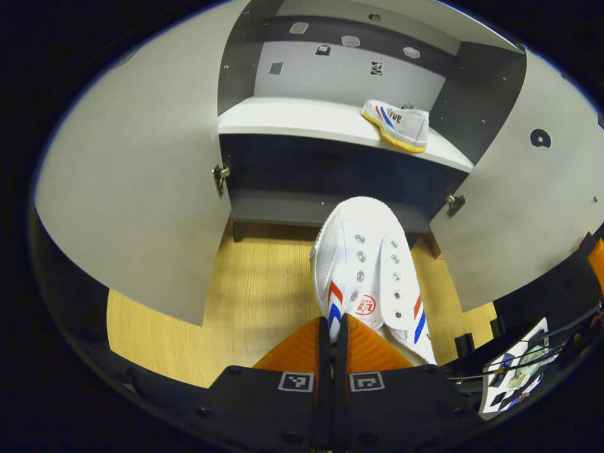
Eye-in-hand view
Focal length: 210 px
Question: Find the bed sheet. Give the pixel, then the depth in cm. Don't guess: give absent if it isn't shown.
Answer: absent

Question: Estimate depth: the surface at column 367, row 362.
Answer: Approx. 6.8 centimeters.

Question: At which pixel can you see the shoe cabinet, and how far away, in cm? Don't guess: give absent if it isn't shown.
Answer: column 333, row 122, 30.7 centimeters

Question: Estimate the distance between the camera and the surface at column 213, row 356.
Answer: Approx. 28.8 centimeters.

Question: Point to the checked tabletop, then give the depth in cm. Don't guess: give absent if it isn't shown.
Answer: absent

